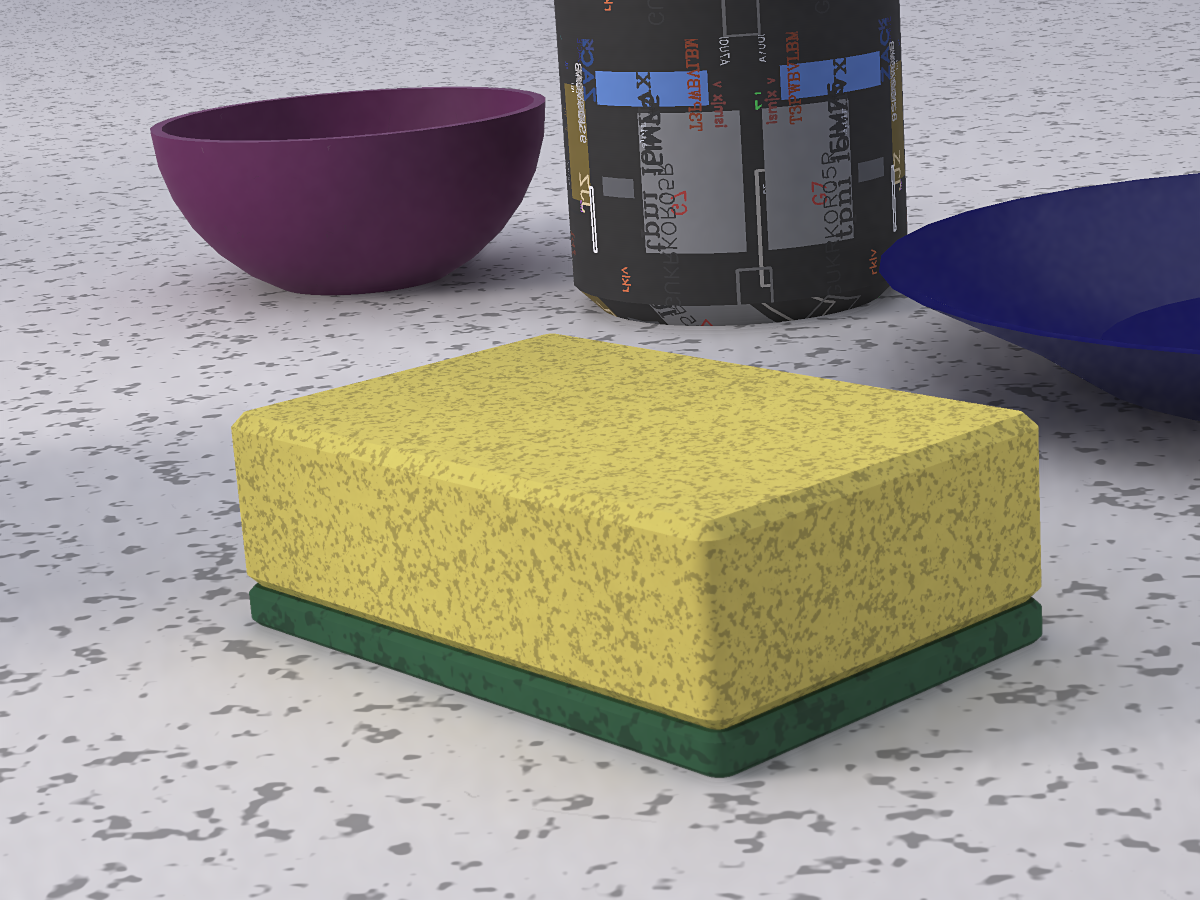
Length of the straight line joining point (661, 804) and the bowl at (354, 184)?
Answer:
31.9 centimetres.
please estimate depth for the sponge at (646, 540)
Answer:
30.1 centimetres.
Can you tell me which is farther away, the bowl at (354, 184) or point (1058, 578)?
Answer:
The bowl at (354, 184).
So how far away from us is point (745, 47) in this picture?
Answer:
53.5 centimetres.
